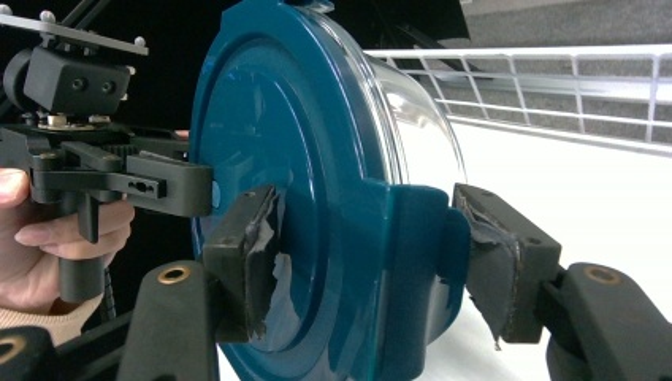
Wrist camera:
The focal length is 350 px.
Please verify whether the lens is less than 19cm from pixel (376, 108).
yes
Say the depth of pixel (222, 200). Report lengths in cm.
17.1cm
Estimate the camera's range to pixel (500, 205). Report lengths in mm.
85mm
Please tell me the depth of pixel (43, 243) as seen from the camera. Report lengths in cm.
20.0cm
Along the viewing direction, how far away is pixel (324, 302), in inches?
3.6in
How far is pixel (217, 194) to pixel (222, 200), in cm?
0.7cm
